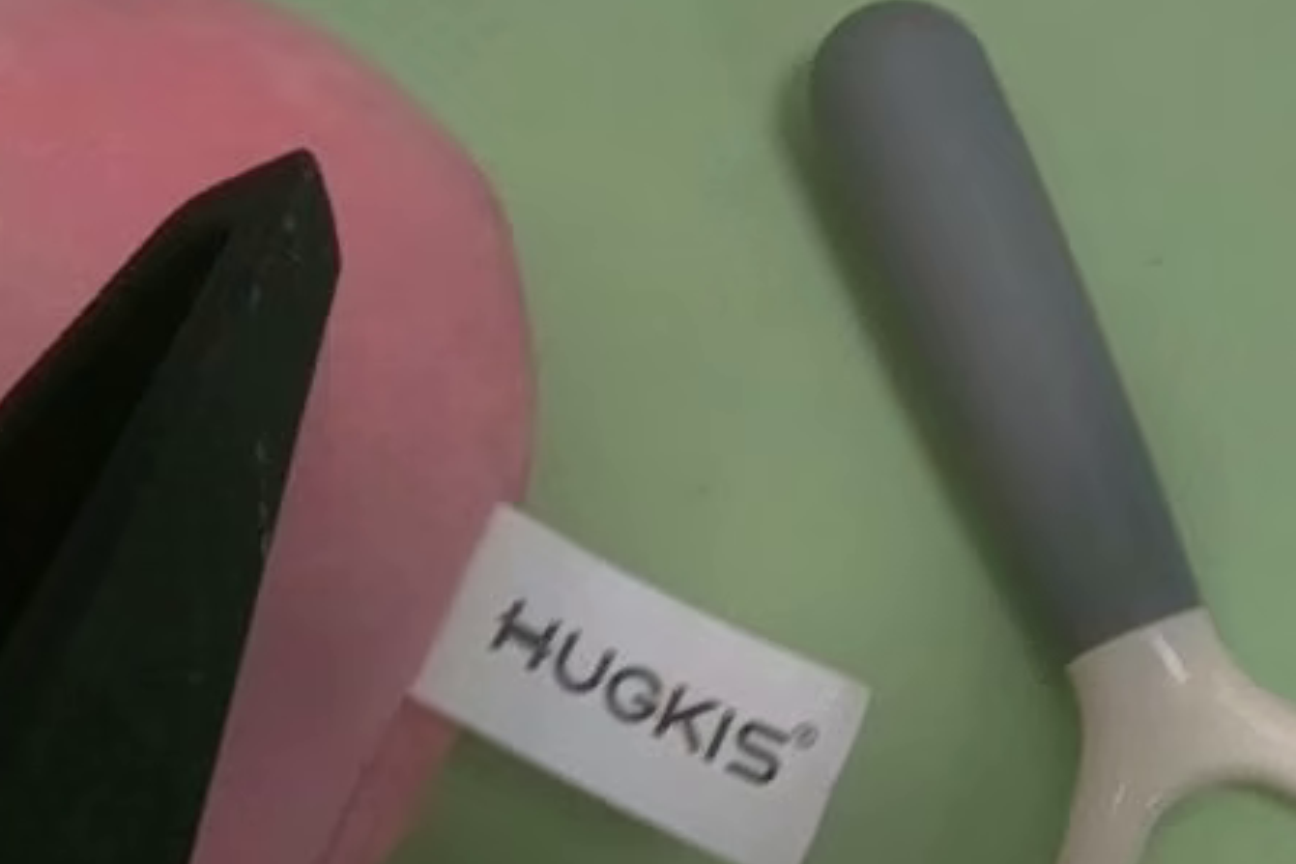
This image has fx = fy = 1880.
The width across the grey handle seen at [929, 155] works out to 0.02 metres.
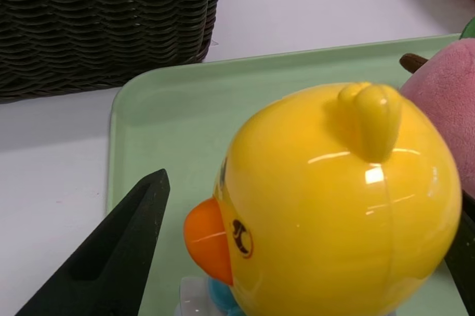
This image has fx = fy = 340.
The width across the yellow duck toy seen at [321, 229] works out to 0.06 metres.
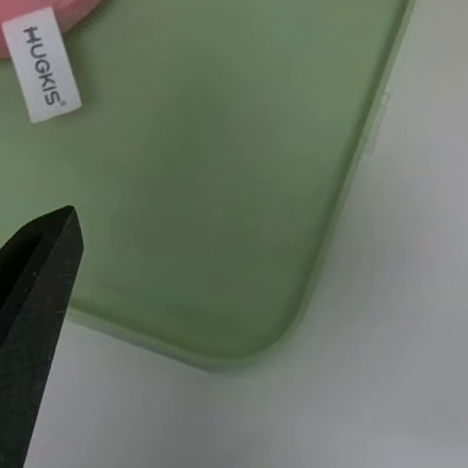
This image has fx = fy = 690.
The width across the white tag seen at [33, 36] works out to 0.02 metres.
